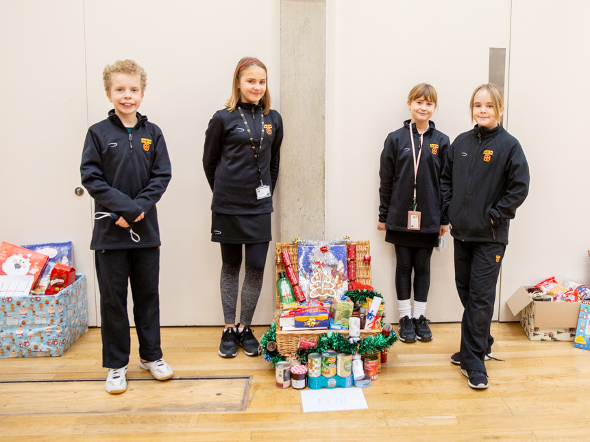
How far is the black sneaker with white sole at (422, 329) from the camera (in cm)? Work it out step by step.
Edges: (420, 315), (427, 341)
True span ~ 17.1 cm
Span in pixels = sqrt((427 - 420)**2 + (341 - 315)**2) = 27 px
Focal length ~ 490 px
Depth = focal length * true span / span in pixels = 490 * 17.1 / 27 = 310.3 cm
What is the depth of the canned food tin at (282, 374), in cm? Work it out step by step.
Edges: (283, 361), (282, 388)
True span ~ 13.2 cm
Span in pixels = sqrt((283 - 282)**2 + (388 - 361)**2) = 27 px
Depth = focal length * true span / span in pixels = 490 * 13.2 / 27 = 239.6 cm
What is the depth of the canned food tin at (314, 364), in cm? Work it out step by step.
Edges: (314, 352), (314, 377)
True span ~ 12.4 cm
Span in pixels = 377 - 352 = 25 px
Depth = focal length * true span / span in pixels = 490 * 12.4 / 25 = 243.0 cm
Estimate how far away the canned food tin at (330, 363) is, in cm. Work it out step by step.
Edges: (329, 349), (328, 377)
True span ~ 13.5 cm
Span in pixels = sqrt((329 - 328)**2 + (377 - 349)**2) = 28 px
Depth = focal length * true span / span in pixels = 490 * 13.5 / 28 = 236.2 cm
